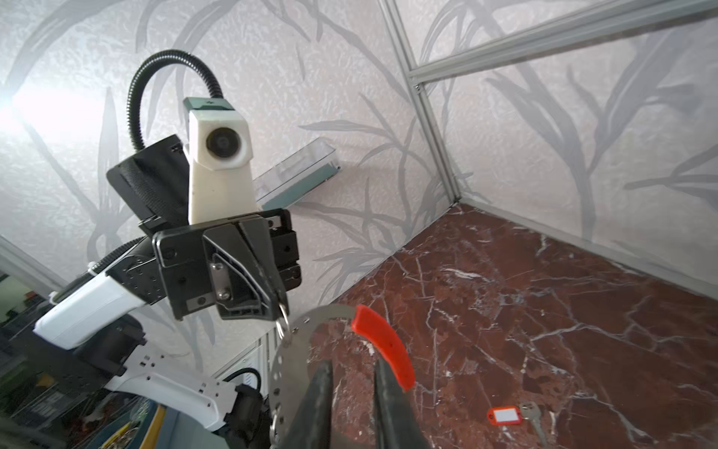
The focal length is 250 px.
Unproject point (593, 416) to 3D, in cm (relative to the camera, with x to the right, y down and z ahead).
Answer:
(33.1, 24.1, 34.2)

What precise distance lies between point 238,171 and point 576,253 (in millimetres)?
639

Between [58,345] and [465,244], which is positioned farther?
[465,244]

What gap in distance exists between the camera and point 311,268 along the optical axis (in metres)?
0.821

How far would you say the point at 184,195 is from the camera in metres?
0.233

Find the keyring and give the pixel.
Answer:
[282, 326]

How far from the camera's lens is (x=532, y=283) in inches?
20.21

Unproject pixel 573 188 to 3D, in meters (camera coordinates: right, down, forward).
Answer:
(0.446, -0.071, 0.501)

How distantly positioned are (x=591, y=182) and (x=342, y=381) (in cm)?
62.4

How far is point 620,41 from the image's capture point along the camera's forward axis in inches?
13.05

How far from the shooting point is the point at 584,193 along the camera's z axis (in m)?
0.490

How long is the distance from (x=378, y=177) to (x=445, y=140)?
0.752ft

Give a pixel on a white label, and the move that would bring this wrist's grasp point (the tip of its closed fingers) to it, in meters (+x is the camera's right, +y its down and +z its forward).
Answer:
(504, 417), offset (0.238, 0.222, 0.291)

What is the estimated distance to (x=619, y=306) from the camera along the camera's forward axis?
413 millimetres

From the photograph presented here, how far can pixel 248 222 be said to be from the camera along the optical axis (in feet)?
0.622

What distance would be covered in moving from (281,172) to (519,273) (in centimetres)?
60.8

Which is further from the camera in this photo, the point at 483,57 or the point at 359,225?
the point at 359,225

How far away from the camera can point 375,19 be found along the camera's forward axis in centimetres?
64.6
